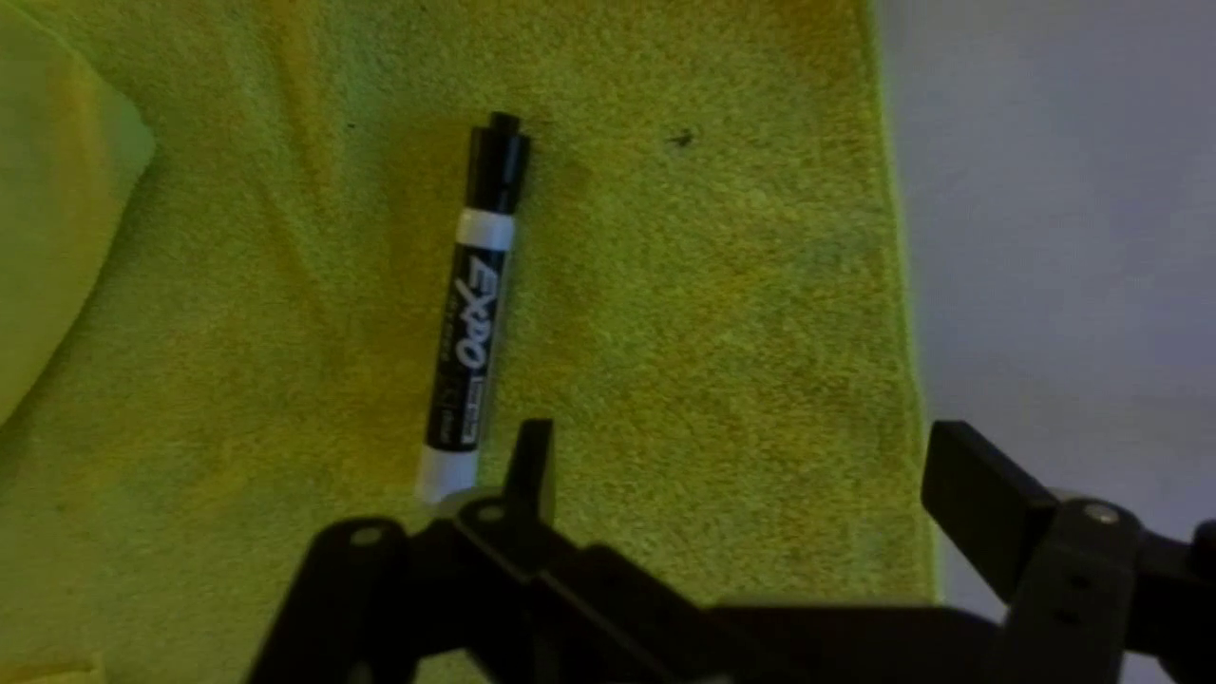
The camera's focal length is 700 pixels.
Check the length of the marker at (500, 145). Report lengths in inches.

5 in

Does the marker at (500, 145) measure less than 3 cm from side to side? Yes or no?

Yes

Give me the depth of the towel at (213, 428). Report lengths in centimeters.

25 cm

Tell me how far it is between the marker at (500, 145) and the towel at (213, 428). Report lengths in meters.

0.15 m

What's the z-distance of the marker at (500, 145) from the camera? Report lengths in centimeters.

20 cm

